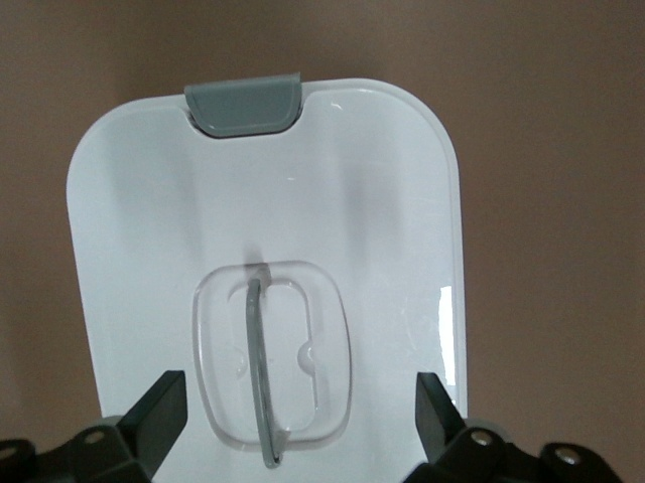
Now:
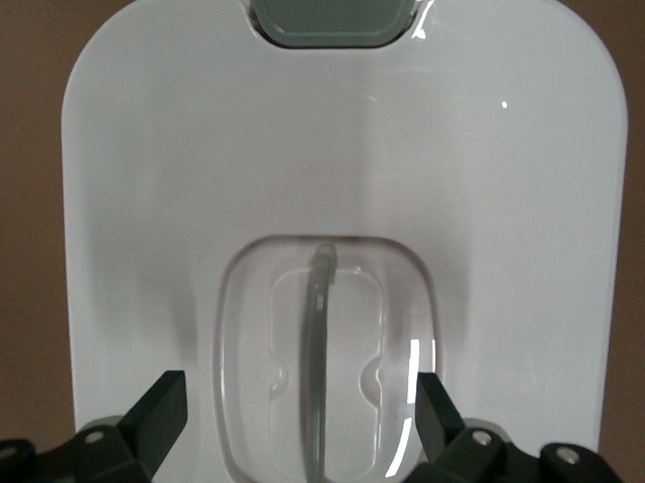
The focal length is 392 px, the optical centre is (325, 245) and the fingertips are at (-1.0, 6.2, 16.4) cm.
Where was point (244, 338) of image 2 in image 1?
[214, 338]
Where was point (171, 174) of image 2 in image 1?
[149, 231]
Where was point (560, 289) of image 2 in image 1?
[425, 285]
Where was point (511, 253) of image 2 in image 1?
[389, 264]
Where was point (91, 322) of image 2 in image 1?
[104, 338]
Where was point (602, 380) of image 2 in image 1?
[460, 344]
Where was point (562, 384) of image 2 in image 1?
[434, 348]
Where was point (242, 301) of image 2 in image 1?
[209, 313]
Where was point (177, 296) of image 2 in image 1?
[164, 314]
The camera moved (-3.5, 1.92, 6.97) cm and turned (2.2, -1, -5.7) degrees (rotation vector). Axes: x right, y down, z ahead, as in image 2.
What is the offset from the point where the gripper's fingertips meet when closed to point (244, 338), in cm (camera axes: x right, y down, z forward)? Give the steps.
Match in image 1: (214, 338)
Lens distortion: small
Corrected for the turn = (214, 338) rotated by (-2.2, 1, 5.7) degrees = (211, 342)
Disparity in x = 211 - 244 = -33 px
Pixels from centre = 211 - 325 = -114 px
Depth = (focal length * move right - pixels from centre * move ahead) / disparity = (392 * (-3.5) - (-114) * 6.97) / (-33) = (-1372 - (-794.58)) / (-33) = -577.42 / (-33) = 17.5 cm
Right of the camera = (x - centre x) * depth / focal length = (244 - 325) * 17.5 / 392 = -3.6 cm
Down from the camera = (y - centre y) * depth / focal length = (338 - 245) * 17.5 / 392 = 4.2 cm
From the fingertips = (right, down, depth) - fingertips = (-3.6, 4.2, 17.5) - (-1.0, 6.2, 16.4) = (-2.6, -2.0, 1.1) cm
Between the fingers? no
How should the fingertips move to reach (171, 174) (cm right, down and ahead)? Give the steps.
Match in image 1: (149, 231)
Lens distortion: small
Corrected for the turn = (149, 231) rotated by (-2.2, 1, 5.7) degrees = (159, 229)
Disparity in y = 229 - 174 = 55 px
Pixels from centre = 229 - 245 = -16 px
Depth = (focal length * move down - pixels from centre * move ahead) / disparity = (392 * 1.92 - (-16) * 6.97) / 55 = (752.64 - (-111.52)) / 55 = 864.16 / 55 = 15.7 cm
Right of the camera = (x - centre x) * depth / focal length = (171 - 325) * 15.7 / 392 = -6.2 cm
Down from the camera = (y - centre y) * depth / focal length = (174 - 245) * 15.7 / 392 = -2.8 cm
From the fingertips = (right, down, depth) - fingertips = (-6.2, -2.8, 15.7) - (-1.0, 6.2, 16.4) = (-5.2, -9.0, -0.7) cm
Between the fingers? no
